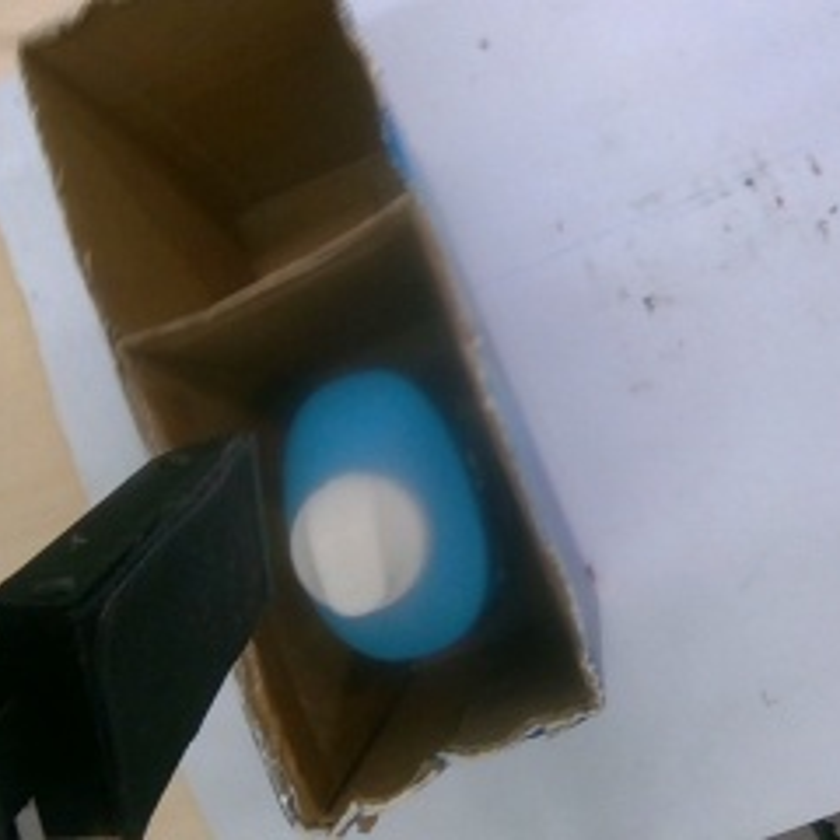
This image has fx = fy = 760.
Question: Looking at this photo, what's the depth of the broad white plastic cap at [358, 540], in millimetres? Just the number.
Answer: 174

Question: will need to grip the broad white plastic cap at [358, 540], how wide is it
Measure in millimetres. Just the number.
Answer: 32

